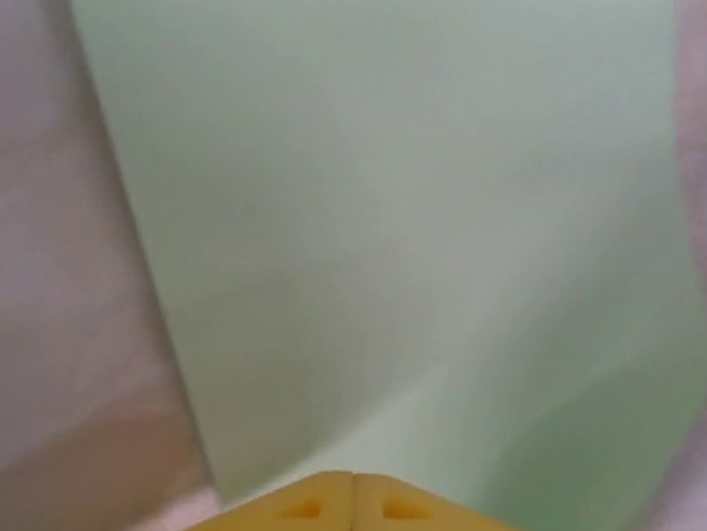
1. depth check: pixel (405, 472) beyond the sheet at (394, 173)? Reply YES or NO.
YES.
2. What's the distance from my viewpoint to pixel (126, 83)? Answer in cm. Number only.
7.7
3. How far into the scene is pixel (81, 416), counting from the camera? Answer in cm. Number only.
8.7
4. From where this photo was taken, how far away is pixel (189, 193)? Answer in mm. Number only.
85
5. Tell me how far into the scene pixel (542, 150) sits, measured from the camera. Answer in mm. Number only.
112
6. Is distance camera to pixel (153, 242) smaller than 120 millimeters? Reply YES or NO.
YES.
